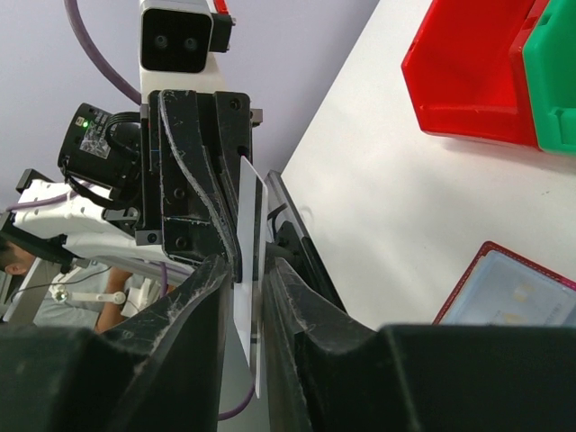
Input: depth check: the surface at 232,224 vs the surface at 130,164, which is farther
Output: the surface at 130,164
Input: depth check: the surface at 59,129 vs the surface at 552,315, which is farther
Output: the surface at 59,129
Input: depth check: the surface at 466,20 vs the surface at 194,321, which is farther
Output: the surface at 466,20
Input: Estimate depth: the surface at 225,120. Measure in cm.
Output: 23.3 centimeters
